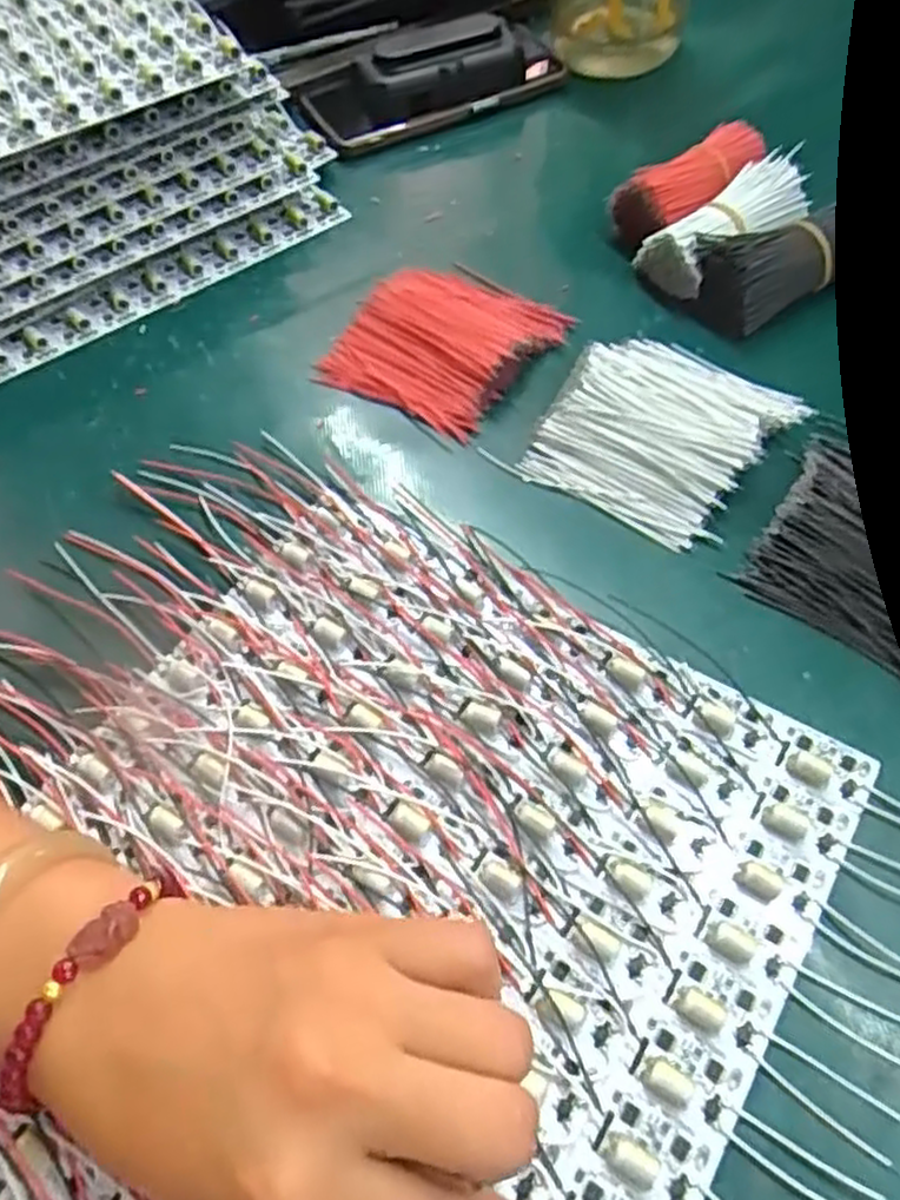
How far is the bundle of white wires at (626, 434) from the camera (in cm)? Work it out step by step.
Edges: (480, 452), (812, 411)
Actual size ≈ 14.8 cm
Size in pixels = sqrt((812 - 480)^2 + (452 - 411)^2) = 335 px
Focal length ≈ 850 px
Distance = focal length * actual size / size in pixels = 850 * 14.8 / 335 = 37.6 cm
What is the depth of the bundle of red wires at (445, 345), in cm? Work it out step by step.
Edges: (317, 378), (574, 321)
Actual size ≈ 13.0 cm
Size in pixels = sqrt((574 - 317)^2 + (378 - 321)^2) = 263 px
Distance = focal length * actual size / size in pixels = 850 * 13.0 / 263 = 42.0 cm
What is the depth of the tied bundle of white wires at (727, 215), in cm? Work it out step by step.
Edges: (634, 269), (800, 145)
Actual size ≈ 10.5 cm
Size in pixels = sqrt((800 - 634)^2 + (269 - 145)^2) = 207 px
Distance = focal length * actual size / size in pixels = 850 * 10.5 / 207 = 43.1 cm
